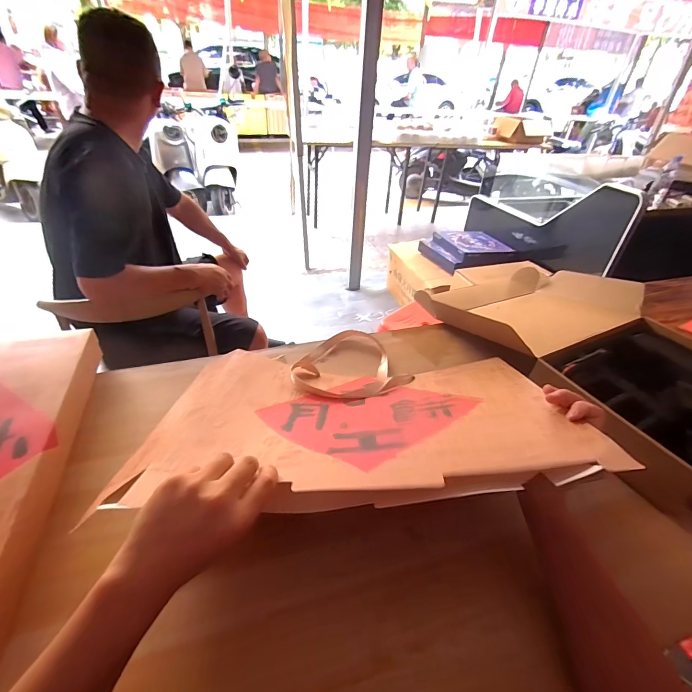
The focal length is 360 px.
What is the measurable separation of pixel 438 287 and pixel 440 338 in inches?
43.74

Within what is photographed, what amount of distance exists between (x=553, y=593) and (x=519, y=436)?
172 mm

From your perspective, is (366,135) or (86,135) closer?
(86,135)

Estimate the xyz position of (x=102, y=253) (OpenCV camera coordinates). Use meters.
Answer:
(-0.577, -0.220, 0.854)

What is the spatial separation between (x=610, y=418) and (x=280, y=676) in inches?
20.92

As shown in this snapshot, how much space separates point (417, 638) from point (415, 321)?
42.51 inches

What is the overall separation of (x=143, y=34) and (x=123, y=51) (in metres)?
0.06

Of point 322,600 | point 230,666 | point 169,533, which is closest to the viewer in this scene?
point 169,533

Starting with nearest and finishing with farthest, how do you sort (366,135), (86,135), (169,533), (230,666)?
(169,533) < (230,666) < (86,135) < (366,135)

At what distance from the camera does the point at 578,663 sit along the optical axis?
360 mm

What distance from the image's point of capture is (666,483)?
49.6 cm

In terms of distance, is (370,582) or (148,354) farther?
(148,354)

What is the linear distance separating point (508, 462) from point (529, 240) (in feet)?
7.23

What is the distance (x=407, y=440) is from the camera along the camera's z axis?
0.42 m

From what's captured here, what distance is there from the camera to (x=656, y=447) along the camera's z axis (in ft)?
1.61

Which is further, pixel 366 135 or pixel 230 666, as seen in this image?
pixel 366 135

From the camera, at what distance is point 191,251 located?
146.2cm

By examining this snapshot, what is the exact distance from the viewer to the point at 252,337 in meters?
1.19

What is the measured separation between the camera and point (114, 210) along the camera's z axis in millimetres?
841

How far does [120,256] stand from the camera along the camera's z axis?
2.868ft

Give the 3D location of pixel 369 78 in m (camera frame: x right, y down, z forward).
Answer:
(0.117, -1.321, 1.777)

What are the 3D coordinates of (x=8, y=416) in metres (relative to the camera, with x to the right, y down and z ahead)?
(-0.471, 0.099, 0.502)

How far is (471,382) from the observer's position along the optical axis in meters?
0.58
